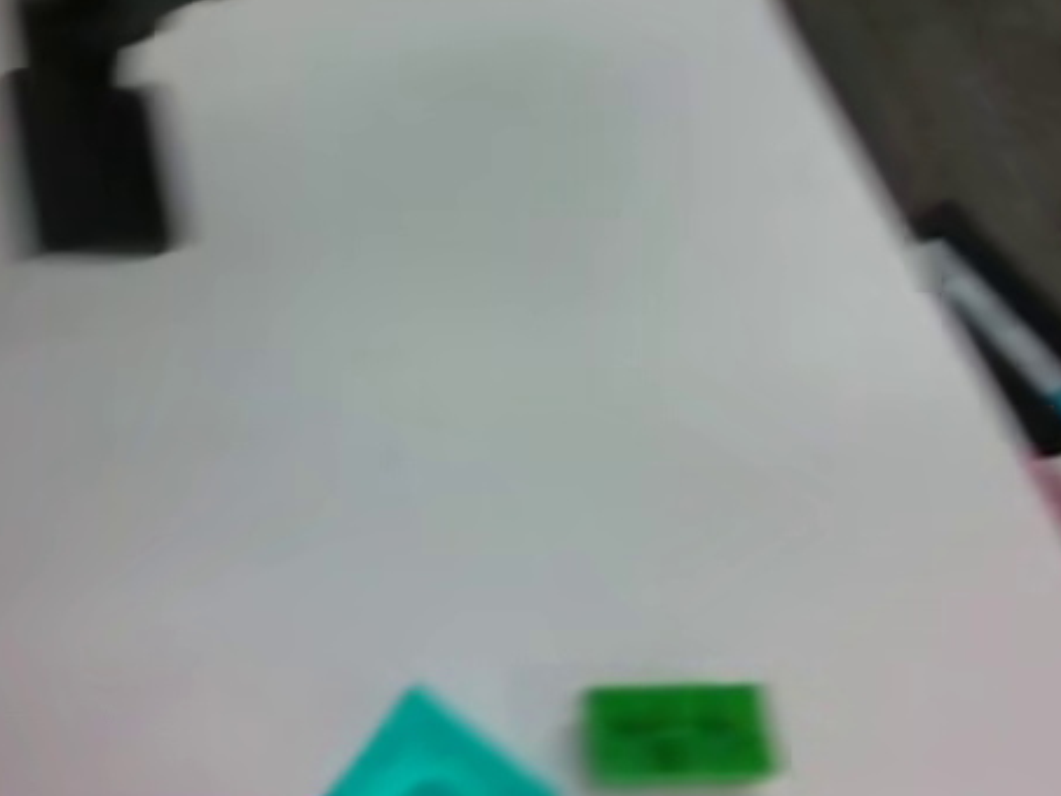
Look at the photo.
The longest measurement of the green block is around 1.3 inches.
